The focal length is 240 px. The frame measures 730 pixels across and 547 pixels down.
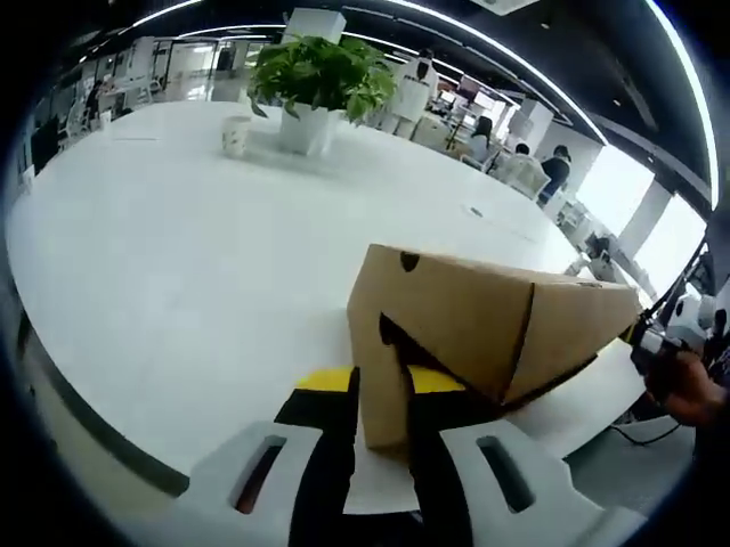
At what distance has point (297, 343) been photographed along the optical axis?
0.21 m

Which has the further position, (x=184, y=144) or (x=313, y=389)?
(x=184, y=144)

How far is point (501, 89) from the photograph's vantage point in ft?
15.78

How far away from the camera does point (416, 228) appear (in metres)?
0.43

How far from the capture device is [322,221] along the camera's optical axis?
35.6 cm

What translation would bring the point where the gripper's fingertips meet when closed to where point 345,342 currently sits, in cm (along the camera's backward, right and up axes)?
(-10.3, -2.7, -2.6)

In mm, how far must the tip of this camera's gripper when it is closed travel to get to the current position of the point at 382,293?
48

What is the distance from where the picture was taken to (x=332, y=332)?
23.1 centimetres

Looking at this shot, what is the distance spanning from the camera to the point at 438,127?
274.4 centimetres

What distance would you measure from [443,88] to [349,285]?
6763mm

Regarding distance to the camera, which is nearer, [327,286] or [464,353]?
[464,353]

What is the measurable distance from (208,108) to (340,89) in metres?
0.81

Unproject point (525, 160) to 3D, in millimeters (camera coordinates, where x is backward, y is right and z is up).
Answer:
(-2562, 2001, 1400)

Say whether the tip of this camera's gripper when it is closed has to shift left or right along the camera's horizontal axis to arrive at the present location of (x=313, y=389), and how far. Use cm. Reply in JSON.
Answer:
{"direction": "left", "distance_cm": 2.3}

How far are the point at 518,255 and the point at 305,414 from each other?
1.920ft

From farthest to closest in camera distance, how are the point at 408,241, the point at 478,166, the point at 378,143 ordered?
the point at 478,166, the point at 378,143, the point at 408,241

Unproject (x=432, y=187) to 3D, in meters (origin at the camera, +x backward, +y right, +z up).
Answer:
(-0.627, 0.157, 0.212)

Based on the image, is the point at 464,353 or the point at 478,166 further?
the point at 478,166

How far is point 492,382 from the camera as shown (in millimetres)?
67

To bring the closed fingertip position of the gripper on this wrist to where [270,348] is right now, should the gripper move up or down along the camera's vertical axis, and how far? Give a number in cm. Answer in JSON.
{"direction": "down", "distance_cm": 2.5}

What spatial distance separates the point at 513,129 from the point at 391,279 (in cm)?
419.0

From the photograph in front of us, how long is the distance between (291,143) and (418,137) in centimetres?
283.2

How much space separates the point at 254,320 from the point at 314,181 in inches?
12.46

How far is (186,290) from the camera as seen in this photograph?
0.20m

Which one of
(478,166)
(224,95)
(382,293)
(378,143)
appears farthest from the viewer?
(224,95)

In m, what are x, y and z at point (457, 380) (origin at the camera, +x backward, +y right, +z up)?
(-0.088, 0.034, -0.048)

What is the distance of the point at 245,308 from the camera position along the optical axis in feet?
0.70
